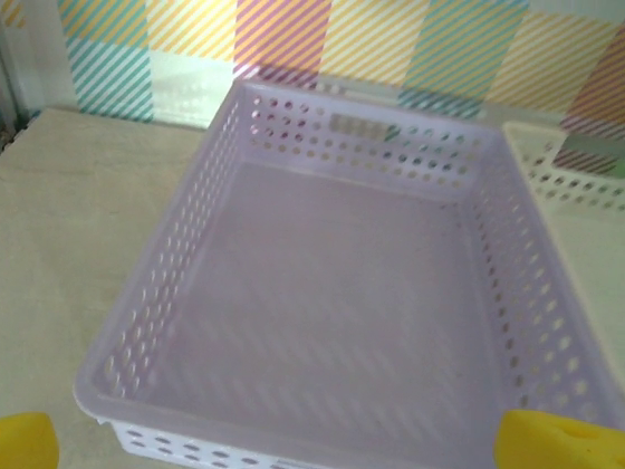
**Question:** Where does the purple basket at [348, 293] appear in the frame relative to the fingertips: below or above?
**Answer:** In the frame, the purple basket at [348, 293] is above the fingertips.

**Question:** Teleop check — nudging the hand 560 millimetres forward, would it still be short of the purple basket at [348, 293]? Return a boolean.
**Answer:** False

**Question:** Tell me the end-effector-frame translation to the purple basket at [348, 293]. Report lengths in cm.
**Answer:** In the gripper's own frame, the offset from the fingertips to the purple basket at [348, 293] is 6.1 centimetres right, 9.7 centimetres down and 23.6 centimetres forward.

